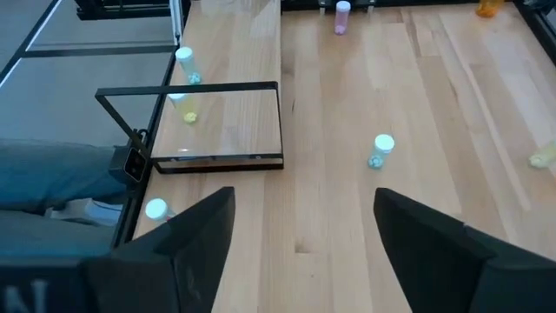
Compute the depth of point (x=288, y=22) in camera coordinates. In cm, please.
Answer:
63.5 cm
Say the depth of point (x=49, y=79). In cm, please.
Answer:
196.5 cm
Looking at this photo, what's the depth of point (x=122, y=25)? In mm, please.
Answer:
2237 mm
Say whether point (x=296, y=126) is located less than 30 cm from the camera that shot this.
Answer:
No
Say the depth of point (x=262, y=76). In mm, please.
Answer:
491 mm
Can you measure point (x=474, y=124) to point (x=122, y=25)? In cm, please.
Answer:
258.4 cm
